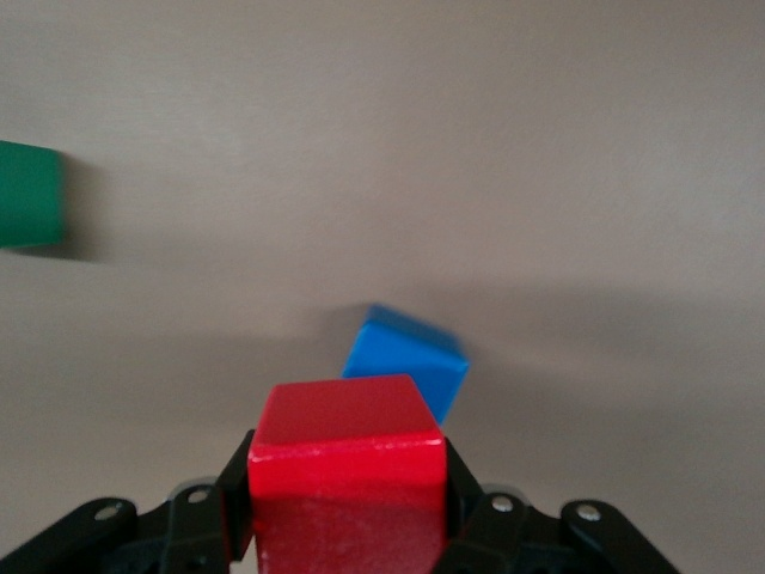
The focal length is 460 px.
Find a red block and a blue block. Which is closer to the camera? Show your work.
Red block: pixel (349, 453), depth ≈ 12.3 cm
Blue block: pixel (395, 343), depth ≈ 20.2 cm
Depths: 12.3 < 20.2
Answer: red block
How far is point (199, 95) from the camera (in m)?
0.234
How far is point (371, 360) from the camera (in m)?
0.202
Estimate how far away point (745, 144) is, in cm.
22.6
